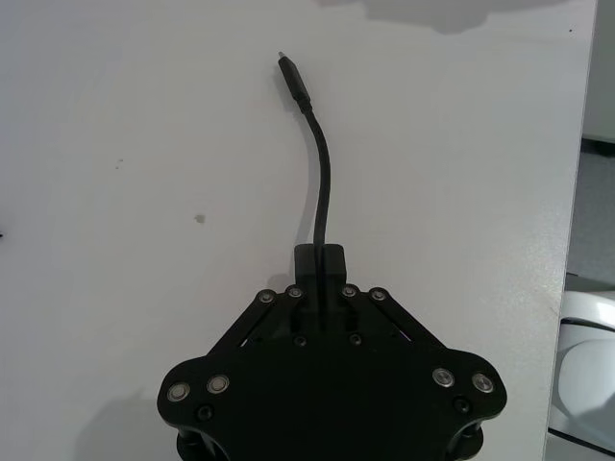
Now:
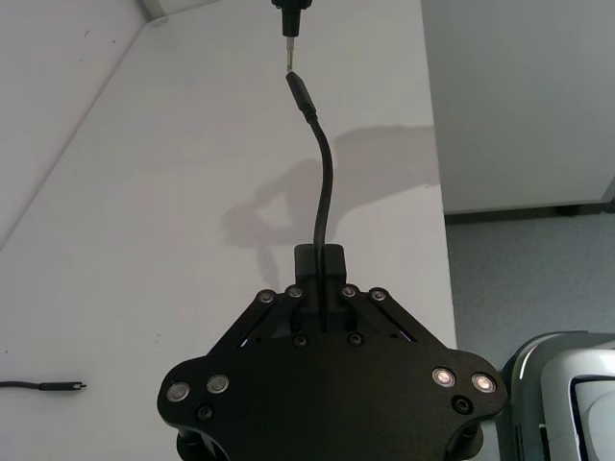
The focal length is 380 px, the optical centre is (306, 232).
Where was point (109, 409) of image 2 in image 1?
[56, 232]
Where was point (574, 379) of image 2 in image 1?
[563, 318]
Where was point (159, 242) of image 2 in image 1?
[157, 21]
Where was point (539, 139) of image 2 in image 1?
out of view
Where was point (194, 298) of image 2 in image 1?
[198, 109]
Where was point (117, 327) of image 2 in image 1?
[81, 127]
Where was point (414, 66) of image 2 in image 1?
out of view
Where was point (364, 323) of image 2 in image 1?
on the gripper
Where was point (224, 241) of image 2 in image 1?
[254, 40]
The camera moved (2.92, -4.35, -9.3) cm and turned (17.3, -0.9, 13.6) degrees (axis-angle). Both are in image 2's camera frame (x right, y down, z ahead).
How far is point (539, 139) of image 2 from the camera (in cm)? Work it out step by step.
Same point in image 1: out of view, so can't triangulate
Depth ≈ 102.4 cm
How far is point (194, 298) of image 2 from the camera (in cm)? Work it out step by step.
Same point in image 1: (198, 109)
Lens distortion: small
Without the rotation = (198, 109) rotated by (-17.3, 0.9, -13.6) degrees = (197, 253)
Disparity in y = 253 - 298 = -45 px
Pixels from centre = 253 - 232 = 21 px
Depth = (focal length · move down - pixels from centre · move ahead) / disparity = (380 · (-4.35) - 21 · (-9.3)) / (-45) = (-1653 - (-195.3)) / (-45) = -1457.7 / (-45) = 32.4 cm
